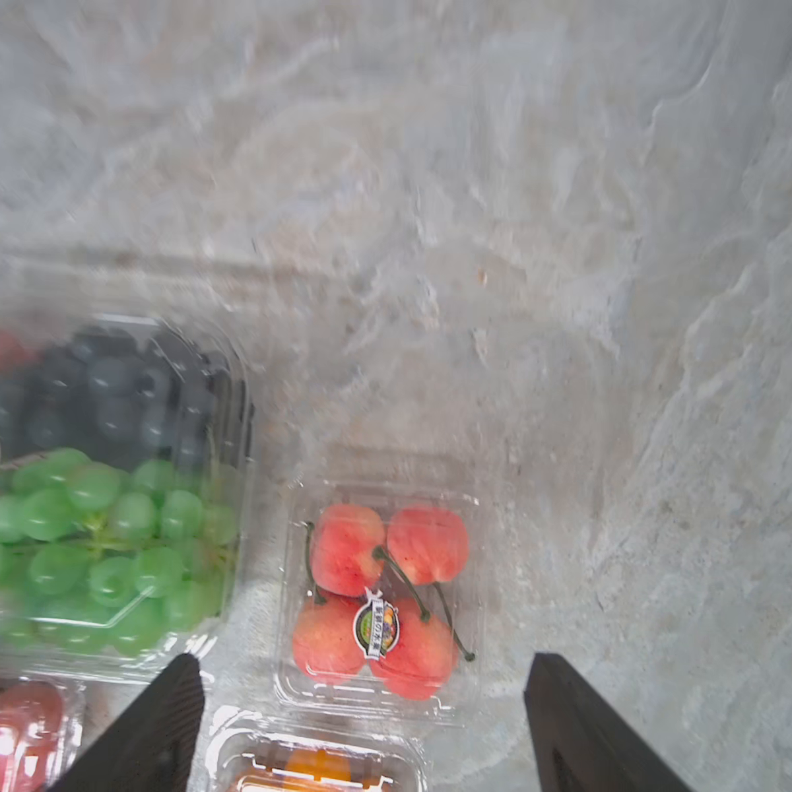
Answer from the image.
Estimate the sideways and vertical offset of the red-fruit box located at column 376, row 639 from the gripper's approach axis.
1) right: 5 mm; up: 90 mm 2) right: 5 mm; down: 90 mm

2) right: 5 mm; down: 90 mm

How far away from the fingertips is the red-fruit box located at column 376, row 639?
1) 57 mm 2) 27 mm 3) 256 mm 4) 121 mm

4) 121 mm

